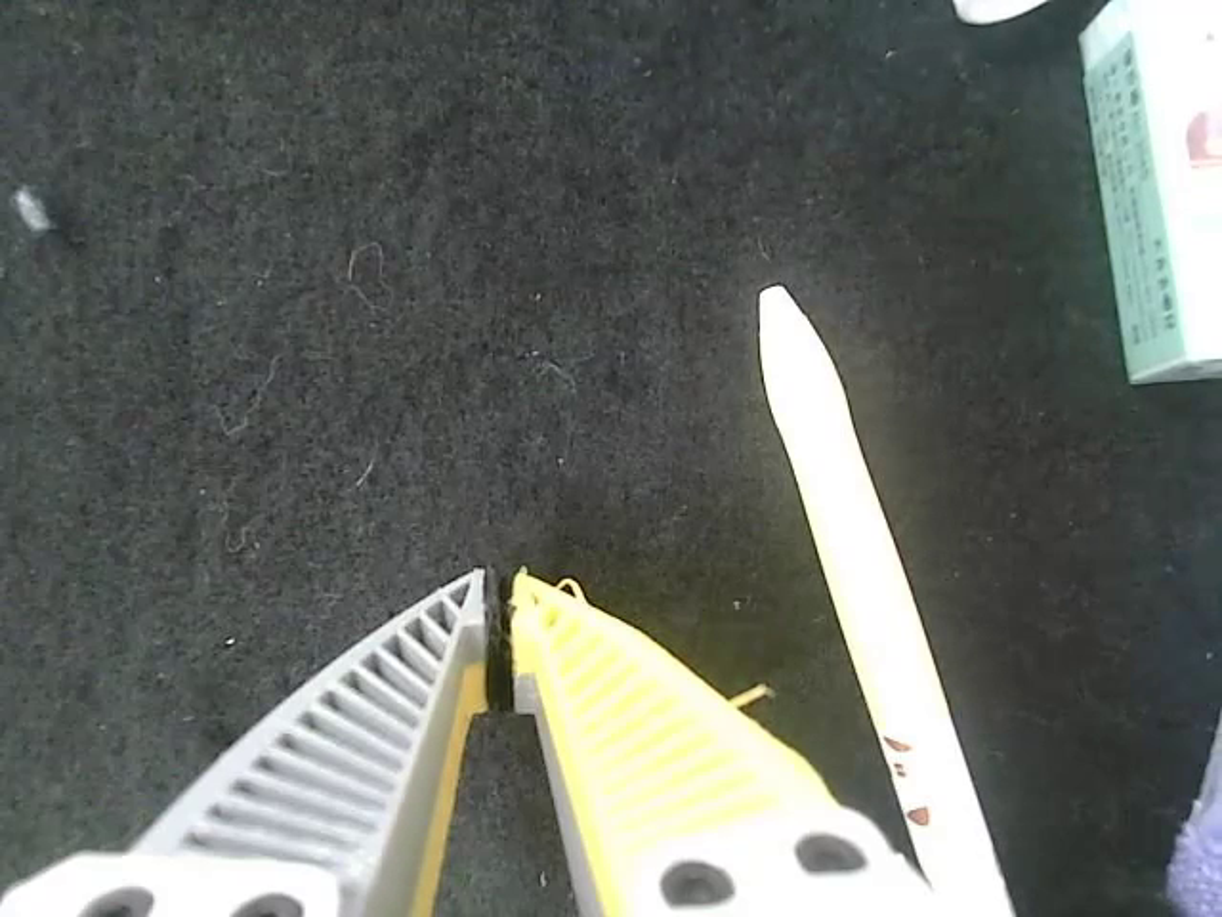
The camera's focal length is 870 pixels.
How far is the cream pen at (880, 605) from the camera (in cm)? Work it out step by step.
Physical span ≈ 1.3 cm
Edges: (839, 619), (912, 595)
Span in the image = √((912 - 839)² + (619 - 595)²) = 77 px
Distance = focal length × physical span / span in the image = 870 × 1.3 / 77 = 14.7 cm
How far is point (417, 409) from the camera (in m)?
0.176
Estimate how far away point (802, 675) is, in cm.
16.7
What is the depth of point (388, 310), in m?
0.179
